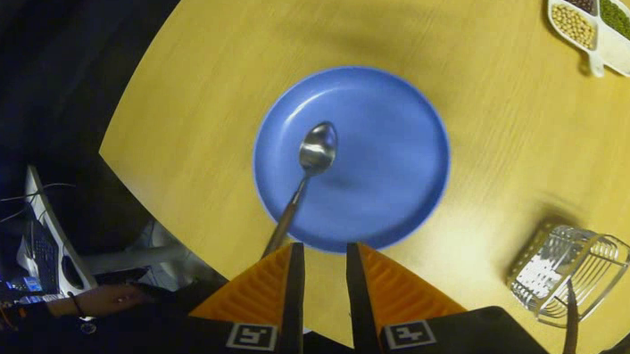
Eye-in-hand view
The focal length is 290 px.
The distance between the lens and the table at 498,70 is 26cm.
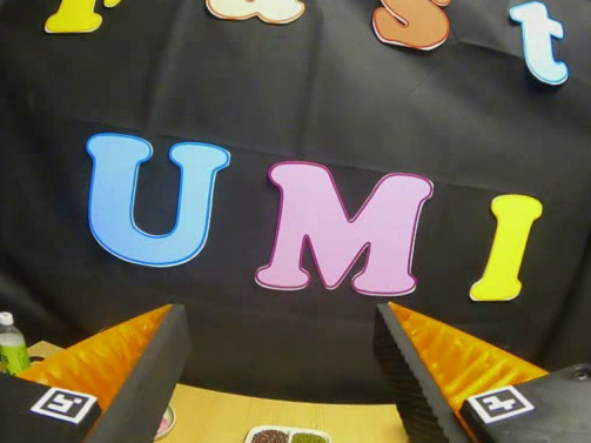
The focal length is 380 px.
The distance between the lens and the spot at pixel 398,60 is 70cm.
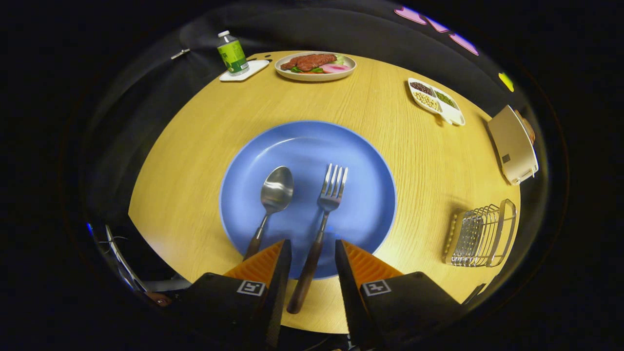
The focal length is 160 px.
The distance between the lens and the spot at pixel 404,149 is 22cm.
